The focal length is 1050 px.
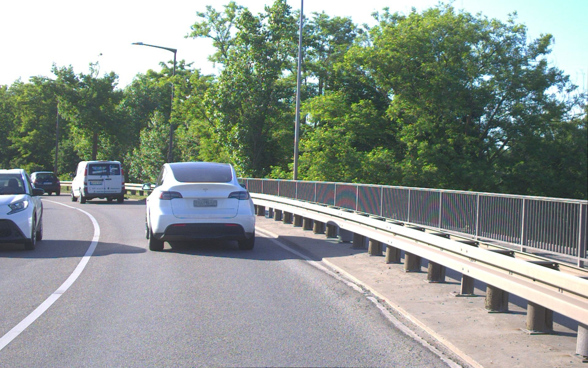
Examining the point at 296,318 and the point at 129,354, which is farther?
the point at 296,318

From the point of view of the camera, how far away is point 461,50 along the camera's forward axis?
39167 mm

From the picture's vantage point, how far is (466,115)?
38761mm

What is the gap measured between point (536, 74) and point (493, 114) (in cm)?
355

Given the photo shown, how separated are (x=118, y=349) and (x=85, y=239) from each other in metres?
13.5

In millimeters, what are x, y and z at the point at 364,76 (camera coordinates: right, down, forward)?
(3172, -4504, 45927)

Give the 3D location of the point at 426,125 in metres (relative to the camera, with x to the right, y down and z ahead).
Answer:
(5.01, -2.03, 39.19)

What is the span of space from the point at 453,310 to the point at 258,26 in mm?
35705

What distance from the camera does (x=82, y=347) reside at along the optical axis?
29.4ft

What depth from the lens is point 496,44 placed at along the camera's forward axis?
140 ft

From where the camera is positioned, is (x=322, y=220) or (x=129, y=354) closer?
(x=129, y=354)

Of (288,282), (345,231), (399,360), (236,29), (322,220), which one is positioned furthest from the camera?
(236,29)

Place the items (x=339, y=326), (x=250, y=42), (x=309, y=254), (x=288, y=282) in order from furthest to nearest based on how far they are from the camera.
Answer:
(x=250, y=42) > (x=309, y=254) > (x=288, y=282) > (x=339, y=326)

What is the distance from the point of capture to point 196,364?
26.7ft

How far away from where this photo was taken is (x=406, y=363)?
27.2 feet

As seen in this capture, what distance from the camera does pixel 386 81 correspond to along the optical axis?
4003 cm

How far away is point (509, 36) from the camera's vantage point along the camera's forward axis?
1610 inches

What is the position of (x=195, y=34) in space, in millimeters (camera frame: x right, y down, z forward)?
(-4791, -7144, 51989)

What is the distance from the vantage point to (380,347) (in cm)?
904

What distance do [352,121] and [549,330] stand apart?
31.3 m

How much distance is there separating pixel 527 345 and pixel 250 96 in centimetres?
3720

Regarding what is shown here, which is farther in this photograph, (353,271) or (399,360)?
(353,271)

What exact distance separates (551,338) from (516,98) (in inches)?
1253
